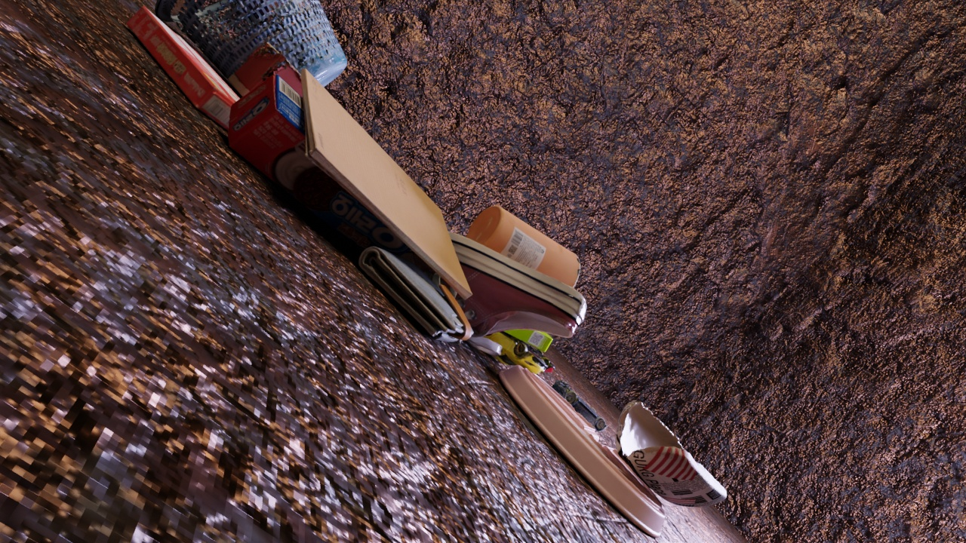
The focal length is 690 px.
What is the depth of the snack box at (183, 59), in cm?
64.7
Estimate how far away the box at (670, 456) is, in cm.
71.7
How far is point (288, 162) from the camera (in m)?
0.608
